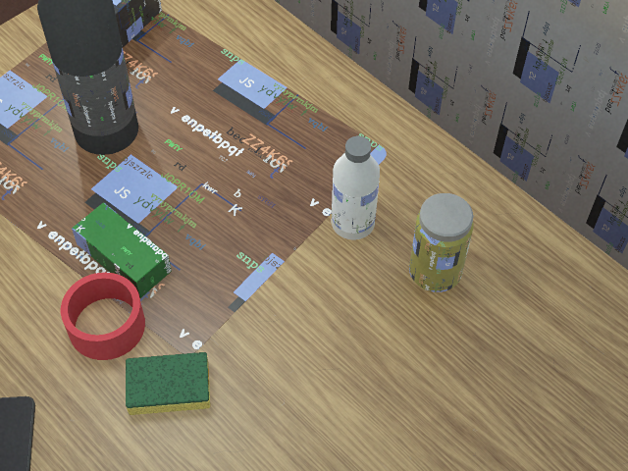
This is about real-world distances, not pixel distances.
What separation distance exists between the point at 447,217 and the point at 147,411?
0.408 metres

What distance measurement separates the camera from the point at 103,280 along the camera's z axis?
4.041 ft

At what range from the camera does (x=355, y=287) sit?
4.198 feet

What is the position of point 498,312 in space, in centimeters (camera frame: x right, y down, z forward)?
(22.6, 9.4, 126.2)

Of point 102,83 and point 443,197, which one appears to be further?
point 102,83

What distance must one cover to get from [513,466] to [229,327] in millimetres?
369

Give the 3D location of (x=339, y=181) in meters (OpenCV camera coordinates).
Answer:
(0.030, -0.065, 1.233)

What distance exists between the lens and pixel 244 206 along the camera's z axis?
1346 millimetres

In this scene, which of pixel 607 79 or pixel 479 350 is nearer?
pixel 479 350

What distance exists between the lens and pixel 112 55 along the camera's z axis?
4.135 feet

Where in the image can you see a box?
[122, 248]

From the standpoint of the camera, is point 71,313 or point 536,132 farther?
point 536,132

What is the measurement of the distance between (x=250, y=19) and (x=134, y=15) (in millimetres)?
171

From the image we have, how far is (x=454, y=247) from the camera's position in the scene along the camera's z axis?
1.189 m

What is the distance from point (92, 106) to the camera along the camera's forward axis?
4.293ft

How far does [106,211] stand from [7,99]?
10.93 inches

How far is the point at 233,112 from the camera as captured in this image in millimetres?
1434

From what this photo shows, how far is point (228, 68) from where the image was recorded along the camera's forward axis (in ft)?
4.854
